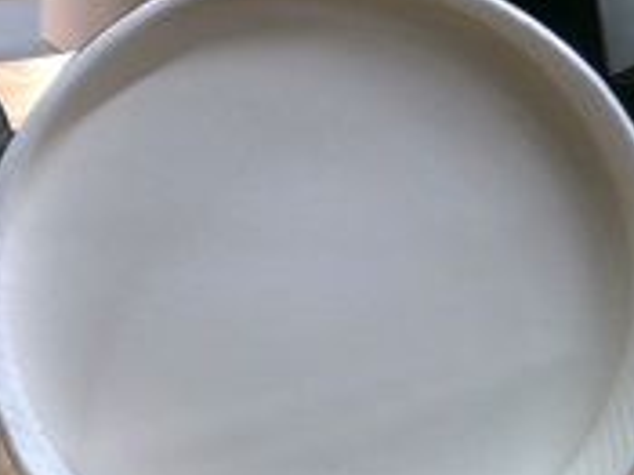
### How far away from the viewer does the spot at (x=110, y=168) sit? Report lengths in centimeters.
9 cm

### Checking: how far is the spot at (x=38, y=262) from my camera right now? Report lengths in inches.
3 in

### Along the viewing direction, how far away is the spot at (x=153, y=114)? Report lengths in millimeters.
86 mm

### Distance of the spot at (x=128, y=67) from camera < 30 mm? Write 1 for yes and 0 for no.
0

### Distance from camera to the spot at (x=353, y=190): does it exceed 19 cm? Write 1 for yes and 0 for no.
0

